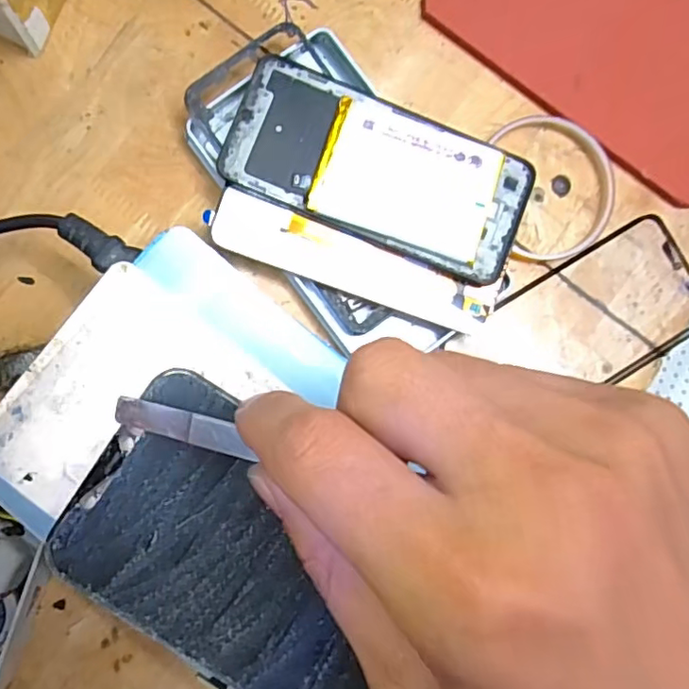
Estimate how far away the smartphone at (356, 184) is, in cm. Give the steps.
Opposite edges: (236, 109), (519, 227)
True span across the line of sight ≈ 16.2 cm
Span in pixels = √((519 - 236)² + (227 - 109)²) = 307 px
Focal length ≈ 590 px
Depth = focal length · true span / span in pixels = 590 · 16.2 / 307 = 31.1 cm
